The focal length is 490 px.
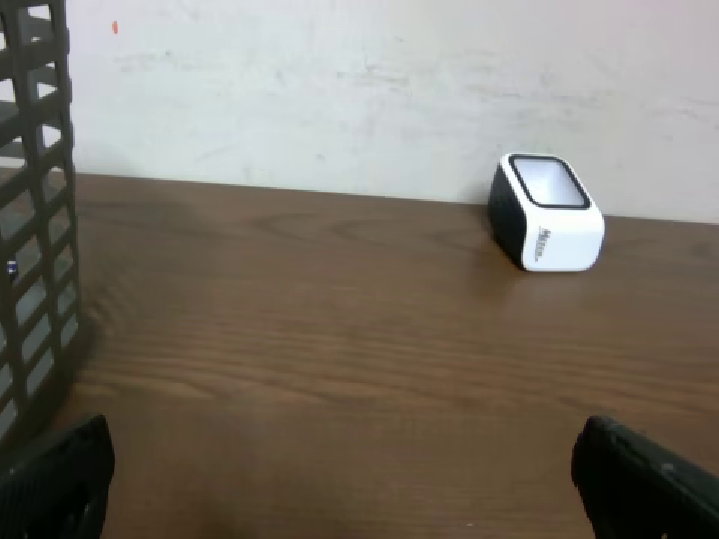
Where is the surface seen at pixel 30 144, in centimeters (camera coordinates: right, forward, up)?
(-14.5, 20.7, 5.5)

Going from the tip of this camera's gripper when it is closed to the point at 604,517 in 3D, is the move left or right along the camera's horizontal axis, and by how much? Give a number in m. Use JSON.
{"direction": "right", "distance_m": 0.048}

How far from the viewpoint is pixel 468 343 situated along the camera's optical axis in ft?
1.284

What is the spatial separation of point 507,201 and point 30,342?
439mm

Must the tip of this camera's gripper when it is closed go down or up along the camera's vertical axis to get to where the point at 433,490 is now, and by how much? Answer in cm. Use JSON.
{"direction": "down", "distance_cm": 9.1}

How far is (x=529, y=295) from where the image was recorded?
1.525ft

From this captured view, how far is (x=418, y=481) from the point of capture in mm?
280

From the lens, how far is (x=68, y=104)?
0.748 ft

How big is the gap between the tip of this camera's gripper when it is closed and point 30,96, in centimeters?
20.4

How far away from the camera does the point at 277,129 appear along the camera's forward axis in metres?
0.570

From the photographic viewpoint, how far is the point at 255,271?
1.445 ft

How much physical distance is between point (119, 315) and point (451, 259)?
31.5 centimetres

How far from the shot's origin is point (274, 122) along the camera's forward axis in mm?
565

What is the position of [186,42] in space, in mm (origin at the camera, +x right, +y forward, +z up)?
(-186, 514, 244)

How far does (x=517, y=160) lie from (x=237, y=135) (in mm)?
320

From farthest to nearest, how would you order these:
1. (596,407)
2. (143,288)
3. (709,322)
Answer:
(709,322) → (143,288) → (596,407)

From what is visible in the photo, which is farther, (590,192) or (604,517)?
(590,192)

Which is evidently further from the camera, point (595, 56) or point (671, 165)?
point (671, 165)

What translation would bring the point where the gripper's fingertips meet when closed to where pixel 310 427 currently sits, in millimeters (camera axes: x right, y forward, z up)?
(-26, 206, -64)

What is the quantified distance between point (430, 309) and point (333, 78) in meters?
0.292

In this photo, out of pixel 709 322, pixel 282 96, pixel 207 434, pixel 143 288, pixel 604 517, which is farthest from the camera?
pixel 282 96

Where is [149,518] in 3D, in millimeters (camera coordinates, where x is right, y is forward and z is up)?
(-106, 239, -126)

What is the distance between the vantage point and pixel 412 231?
1.799 ft

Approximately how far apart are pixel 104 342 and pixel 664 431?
0.394 metres

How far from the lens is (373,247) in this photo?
50.3 centimetres

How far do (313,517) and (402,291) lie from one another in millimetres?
230

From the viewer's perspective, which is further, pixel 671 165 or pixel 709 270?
pixel 671 165
